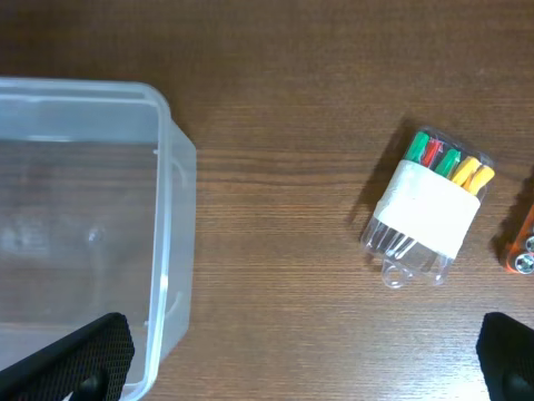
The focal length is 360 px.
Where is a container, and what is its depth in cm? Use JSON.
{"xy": [429, 204], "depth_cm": 27.6}
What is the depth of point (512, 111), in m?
0.312
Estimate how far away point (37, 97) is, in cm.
24.5
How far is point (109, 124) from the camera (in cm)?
28.4
